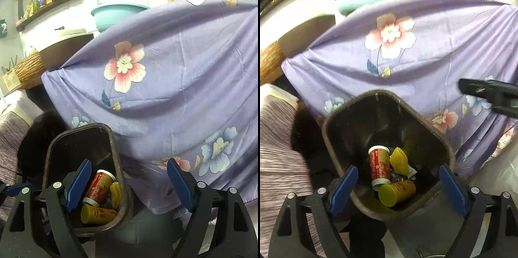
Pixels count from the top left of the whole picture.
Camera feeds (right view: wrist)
distance the dark brown trash bin @ (446, 147) to the point at (467, 72) (cm) = 24.2
distance the red paper cup @ (379, 164) to the point at (413, 119) (cm) = 22.3
distance the yellow ridged wrapper @ (398, 160) to the point at (472, 173) (cm) = 34.5
